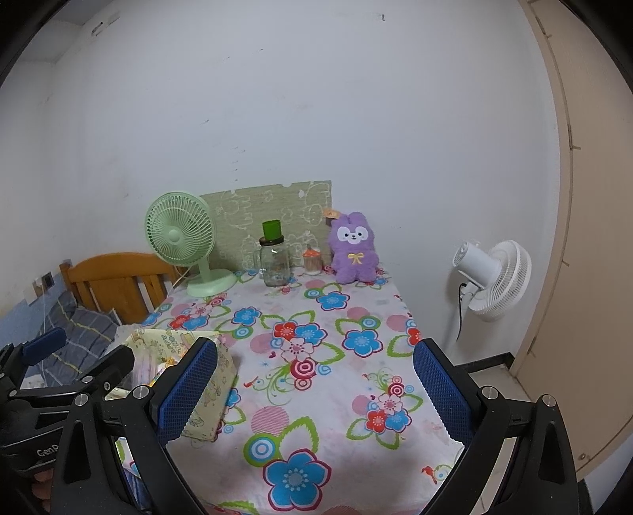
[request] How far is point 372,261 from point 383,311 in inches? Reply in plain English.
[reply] Point 372,261 and point 383,311 are 7.2 inches apart.
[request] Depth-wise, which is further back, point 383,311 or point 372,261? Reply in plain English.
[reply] Between point 372,261 and point 383,311, the one that lies farther from the camera is point 372,261.
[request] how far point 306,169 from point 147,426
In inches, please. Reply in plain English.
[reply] The segment joining point 306,169 and point 147,426 has a length of 29.9 inches.
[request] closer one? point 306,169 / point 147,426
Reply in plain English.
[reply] Comparing point 306,169 and point 147,426, the smaller distance from the camera belongs to point 147,426.
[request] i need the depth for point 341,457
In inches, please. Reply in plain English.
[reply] In camera coordinates, point 341,457 has a depth of 9.8 inches.
